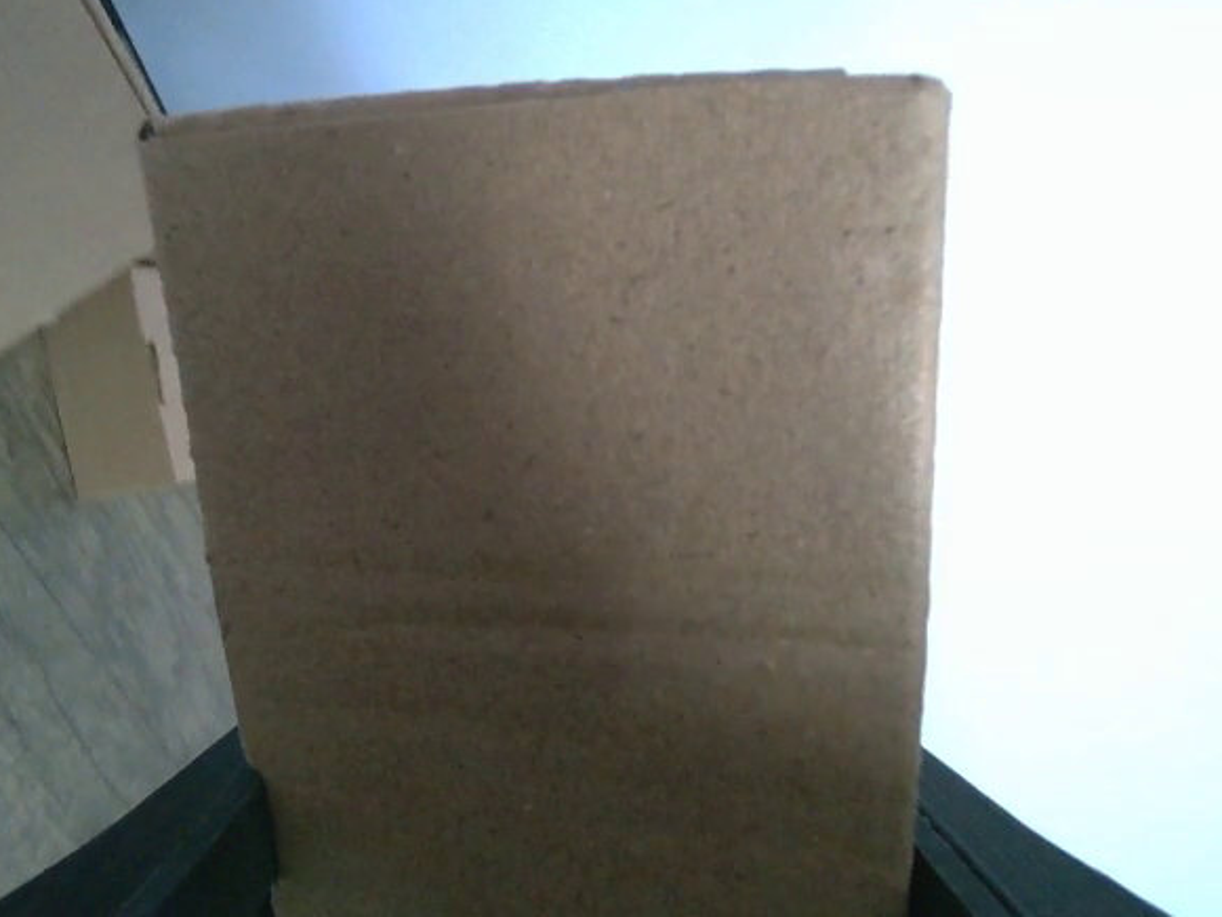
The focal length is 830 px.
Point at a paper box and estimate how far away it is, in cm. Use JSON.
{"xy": [560, 369], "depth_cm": 5.6}
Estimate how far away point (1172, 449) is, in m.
0.492
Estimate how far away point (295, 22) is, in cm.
48.4
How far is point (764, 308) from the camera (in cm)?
5.2
